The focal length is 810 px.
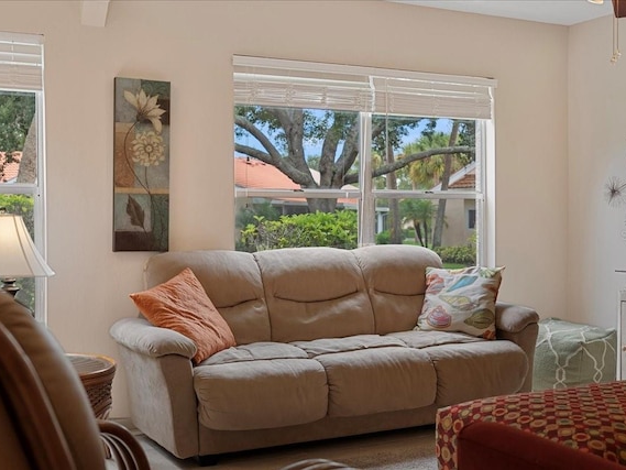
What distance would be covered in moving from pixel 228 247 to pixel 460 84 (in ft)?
6.57

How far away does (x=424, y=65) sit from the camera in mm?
5404

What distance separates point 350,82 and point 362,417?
86.7 inches

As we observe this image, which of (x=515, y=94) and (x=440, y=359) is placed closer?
(x=440, y=359)

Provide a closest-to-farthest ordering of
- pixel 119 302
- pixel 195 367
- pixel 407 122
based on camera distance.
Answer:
pixel 195 367 < pixel 119 302 < pixel 407 122

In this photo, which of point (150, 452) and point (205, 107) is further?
point (205, 107)

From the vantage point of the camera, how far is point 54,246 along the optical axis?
4.35m

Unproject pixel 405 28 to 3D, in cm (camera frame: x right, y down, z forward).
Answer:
(61, -137, 533)

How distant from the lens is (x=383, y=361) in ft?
13.0

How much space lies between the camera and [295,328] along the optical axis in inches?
176

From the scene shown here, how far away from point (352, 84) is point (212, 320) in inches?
76.0

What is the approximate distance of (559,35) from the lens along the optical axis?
587cm

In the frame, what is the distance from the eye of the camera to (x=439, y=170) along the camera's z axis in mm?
5582

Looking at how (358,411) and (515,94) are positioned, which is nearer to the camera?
(358,411)

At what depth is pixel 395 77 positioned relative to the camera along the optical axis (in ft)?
17.3

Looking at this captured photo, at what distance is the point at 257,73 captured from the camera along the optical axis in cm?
486

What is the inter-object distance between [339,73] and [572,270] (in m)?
2.29

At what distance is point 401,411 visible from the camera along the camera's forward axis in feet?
13.6

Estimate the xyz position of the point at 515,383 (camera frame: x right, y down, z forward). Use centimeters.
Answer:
(108, 80, 431)

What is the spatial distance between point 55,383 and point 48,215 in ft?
10.8

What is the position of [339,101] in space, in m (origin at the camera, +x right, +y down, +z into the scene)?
(0.17, -0.85, 5.13)

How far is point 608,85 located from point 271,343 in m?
3.06

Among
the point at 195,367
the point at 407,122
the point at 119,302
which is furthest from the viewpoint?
the point at 407,122
